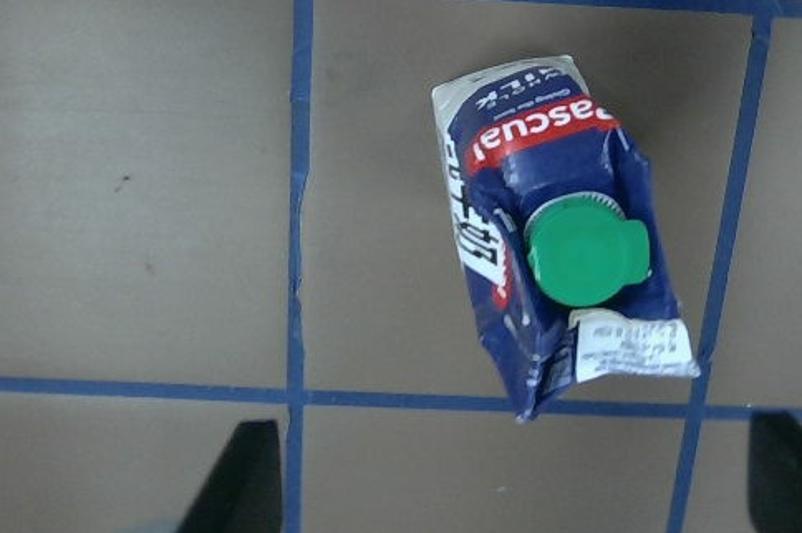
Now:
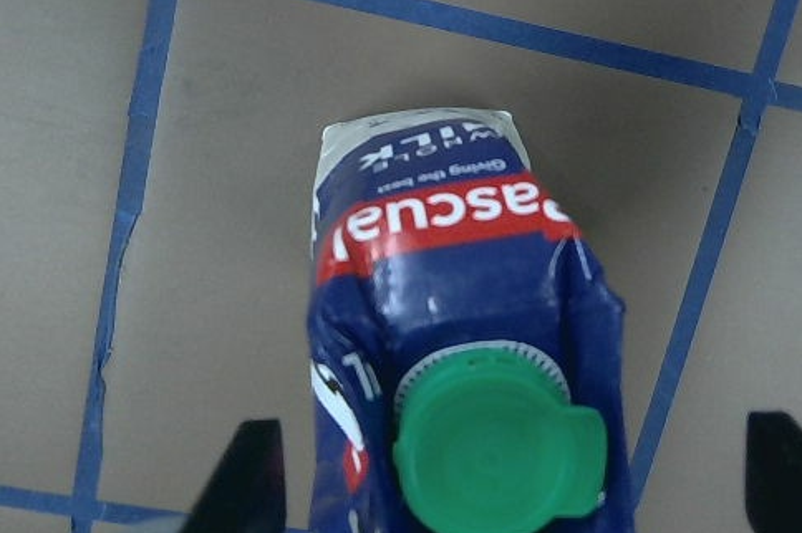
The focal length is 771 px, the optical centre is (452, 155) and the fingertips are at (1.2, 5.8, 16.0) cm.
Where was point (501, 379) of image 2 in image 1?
[584, 211]
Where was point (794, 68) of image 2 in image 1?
out of view
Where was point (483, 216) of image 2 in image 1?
[560, 123]
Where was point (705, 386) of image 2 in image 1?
[755, 249]
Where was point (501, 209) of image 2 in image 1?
[570, 117]
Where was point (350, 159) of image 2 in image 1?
[468, 104]
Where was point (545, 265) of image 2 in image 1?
[601, 146]
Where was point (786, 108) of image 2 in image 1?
[790, 17]
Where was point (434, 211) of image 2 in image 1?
[531, 124]
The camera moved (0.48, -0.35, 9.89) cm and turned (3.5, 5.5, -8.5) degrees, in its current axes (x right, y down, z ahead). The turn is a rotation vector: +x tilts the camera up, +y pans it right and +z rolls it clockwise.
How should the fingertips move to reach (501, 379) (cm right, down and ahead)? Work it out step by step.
Same point in image 1: (584, 211)
Lens distortion: small
Without the rotation = (584, 211) rotated by (-3.5, -5.5, 8.5) degrees = (497, 271)
Disparity in y = 271 - 379 = -108 px
Pixels from centre = 271 - 155 = 116 px
Depth = (focal length × move down - pixels from centre × move ahead) / disparity = (771 × (-0.35) - 116 × 9.89) / (-108) = (-269.85 - 1147.24) / (-108) = -1417.09 / (-108) = 13.1 cm
Right of the camera = (x - centre x) × depth / focal length = (501 - 452) × 13.1 / 771 = 0.8 cm
Down from the camera = (y - centre y) × depth / focal length = (379 - 155) × 13.1 / 771 = 3.8 cm
From the fingertips = (right, down, depth) - fingertips = (0.8, 3.8, 13.1) - (1.2, 5.8, 16.0) = (-0.4, -2.0, -2.9) cm
Is that point where the fingertips would close? no
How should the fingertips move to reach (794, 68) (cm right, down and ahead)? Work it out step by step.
Same point in image 1: out of view, so can't triangulate
Depth ≈ 31.4 cm
Right of the camera = (x - centre x) × depth / focal length = (794 - 452) × 31.4 / 771 = 13.9 cm
Down from the camera = (y - centre y) × depth / focal length = (68 - 155) × 31.4 / 771 = -3.5 cm
From the fingertips = (right, down, depth) - fingertips = (13.9, -3.5, 31.4) - (1.2, 5.8, 16.0) = (12.7, -9.3, 15.4) cm
Is that point where the fingertips would close? no
